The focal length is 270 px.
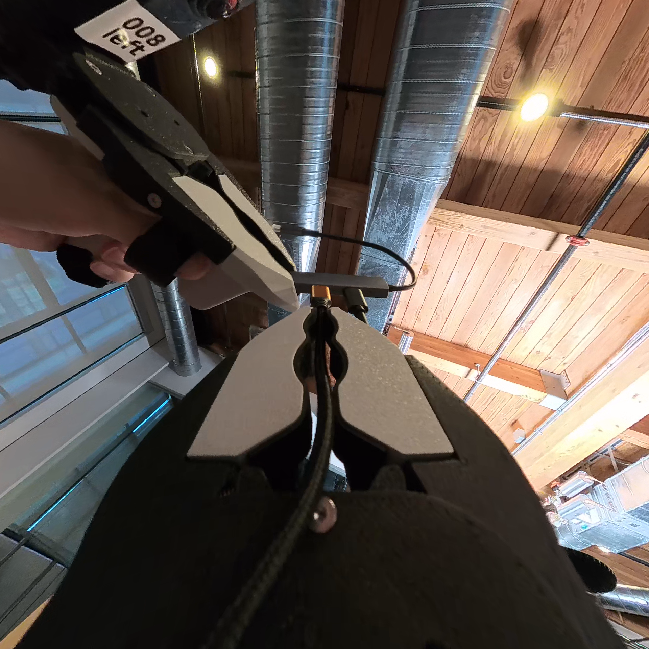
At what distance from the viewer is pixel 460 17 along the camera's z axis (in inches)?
46.37

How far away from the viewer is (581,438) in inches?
83.12

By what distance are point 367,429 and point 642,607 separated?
473.6cm

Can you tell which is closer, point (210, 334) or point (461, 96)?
point (461, 96)

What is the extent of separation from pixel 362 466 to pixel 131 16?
0.193 metres

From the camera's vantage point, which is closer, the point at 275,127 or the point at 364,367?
the point at 364,367

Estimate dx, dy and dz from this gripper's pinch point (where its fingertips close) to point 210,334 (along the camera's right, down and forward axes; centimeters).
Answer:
(-173.6, 15.8, 398.9)

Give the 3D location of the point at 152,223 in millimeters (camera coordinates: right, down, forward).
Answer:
(-85, -50, 134)

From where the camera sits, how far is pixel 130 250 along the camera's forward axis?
133 millimetres

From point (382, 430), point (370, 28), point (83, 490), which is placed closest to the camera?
point (382, 430)

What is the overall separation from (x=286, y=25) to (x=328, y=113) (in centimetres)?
39.8

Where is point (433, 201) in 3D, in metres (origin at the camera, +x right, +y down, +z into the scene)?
(0.651, -0.734, 1.621)

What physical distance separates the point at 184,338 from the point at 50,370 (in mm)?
1235

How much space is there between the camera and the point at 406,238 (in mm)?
1745

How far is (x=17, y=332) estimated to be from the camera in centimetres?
239.6

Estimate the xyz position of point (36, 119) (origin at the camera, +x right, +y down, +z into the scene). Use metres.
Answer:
(-2.194, -1.560, 2.076)

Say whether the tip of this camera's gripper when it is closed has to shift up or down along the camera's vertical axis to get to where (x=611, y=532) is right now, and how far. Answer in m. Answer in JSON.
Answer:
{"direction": "down", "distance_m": 1.627}

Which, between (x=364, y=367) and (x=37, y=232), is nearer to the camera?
(x=364, y=367)

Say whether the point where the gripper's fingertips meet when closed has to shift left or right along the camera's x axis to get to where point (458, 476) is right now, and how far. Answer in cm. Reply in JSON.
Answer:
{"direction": "right", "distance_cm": 3.1}

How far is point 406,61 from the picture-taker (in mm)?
1319

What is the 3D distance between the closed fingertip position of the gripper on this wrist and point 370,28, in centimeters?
249.6

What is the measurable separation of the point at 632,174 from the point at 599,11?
34.28 inches

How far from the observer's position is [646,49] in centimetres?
140.9

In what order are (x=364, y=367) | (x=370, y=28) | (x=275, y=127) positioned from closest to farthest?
(x=364, y=367) < (x=275, y=127) < (x=370, y=28)

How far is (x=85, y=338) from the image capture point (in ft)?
9.673

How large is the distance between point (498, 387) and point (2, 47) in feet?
9.677

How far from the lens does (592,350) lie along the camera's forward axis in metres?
2.201
